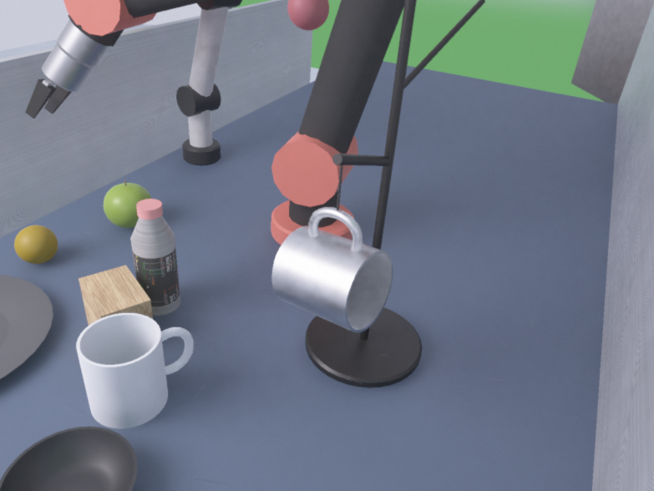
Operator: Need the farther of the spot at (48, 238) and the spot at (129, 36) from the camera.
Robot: the spot at (129, 36)
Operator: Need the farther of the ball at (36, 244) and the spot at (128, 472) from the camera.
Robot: the ball at (36, 244)
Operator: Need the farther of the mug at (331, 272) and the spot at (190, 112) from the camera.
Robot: the spot at (190, 112)
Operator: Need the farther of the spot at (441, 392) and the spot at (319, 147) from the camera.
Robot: the spot at (319, 147)
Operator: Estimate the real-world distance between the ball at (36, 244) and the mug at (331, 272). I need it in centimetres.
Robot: around 49.2 centimeters
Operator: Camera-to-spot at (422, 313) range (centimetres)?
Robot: around 78.3 centimeters
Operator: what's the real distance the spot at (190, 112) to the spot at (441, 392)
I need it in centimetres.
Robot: around 73.6 centimeters
